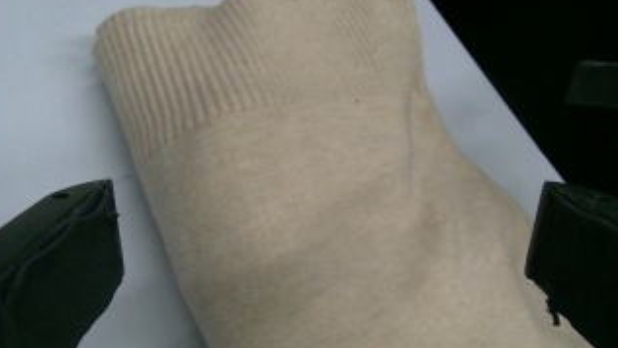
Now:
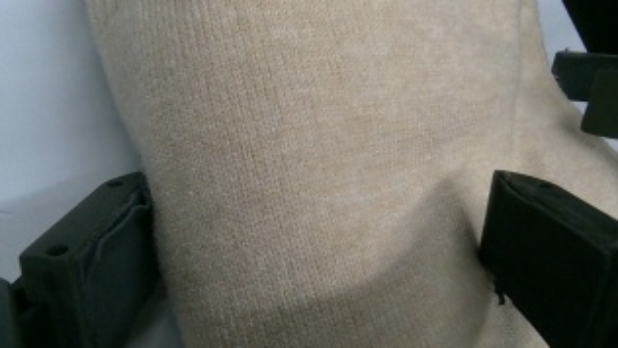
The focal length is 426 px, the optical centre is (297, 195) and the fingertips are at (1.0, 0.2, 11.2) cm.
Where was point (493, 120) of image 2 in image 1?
[385, 189]
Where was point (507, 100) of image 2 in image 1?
[396, 174]
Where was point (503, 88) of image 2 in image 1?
[391, 168]
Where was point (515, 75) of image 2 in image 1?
[404, 155]
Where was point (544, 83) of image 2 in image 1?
[448, 148]
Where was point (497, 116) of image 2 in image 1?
[389, 186]
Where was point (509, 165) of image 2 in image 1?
[409, 213]
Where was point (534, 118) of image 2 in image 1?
[435, 177]
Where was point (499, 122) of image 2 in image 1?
[392, 189]
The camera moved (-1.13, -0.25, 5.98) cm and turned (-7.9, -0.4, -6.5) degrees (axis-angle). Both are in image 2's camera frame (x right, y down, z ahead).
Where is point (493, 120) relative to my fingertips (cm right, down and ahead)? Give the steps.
Match in image 1: (385, 189)
Lens distortion: small
Without the rotation = (385, 189) rotated by (7.9, 0.4, 6.5) degrees = (392, 140)
Parallax in x = 392 - 493 = -101 px
Pixels from centre = 392 - 297 = 95 px
Depth = (focal length * move right - pixels from centre * move ahead) / parallax = (426 * (-1.13) - 95 * 5.98) / (-101) = (-481.38 - 568.1) / (-101) = -1049.48 / (-101) = 10.4 cm
Right of the camera = (x - centre x) * depth / focal length = (493 - 297) * 10.4 / 426 = 4.8 cm
Down from the camera = (y - centre y) * depth / focal length = (120 - 195) * 10.4 / 426 = -1.8 cm
From the fingertips = (right, down, depth) - fingertips = (4.8, -1.8, 10.4) - (1.0, 0.2, 11.2) = (3.8, -2.0, -0.8) cm
Between the fingers? no
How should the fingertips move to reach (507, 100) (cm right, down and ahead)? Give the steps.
Match in image 1: (396, 174)
Lens distortion: small
Without the rotation = (396, 174) rotated by (7.9, 0.4, 6.5) degrees = (406, 126)
Parallax in x = 406 - 507 = -101 px
Pixels from centre = 406 - 297 = 109 px
Depth = (focal length * move right - pixels from centre * move ahead) / parallax = (426 * (-1.13) - 109 * 5.98) / (-101) = (-481.38 - 651.82) / (-101) = -1133.2 / (-101) = 11.2 cm
Right of the camera = (x - centre x) * depth / focal length = (507 - 297) * 11.2 / 426 = 5.5 cm
Down from the camera = (y - centre y) * depth / focal length = (100 - 195) * 11.2 / 426 = -2.5 cm
From the fingertips = (right, down, depth) - fingertips = (5.5, -2.5, 11.2) - (1.0, 0.2, 11.2) = (4.5, -2.7, 0.0) cm
Between the fingers? no
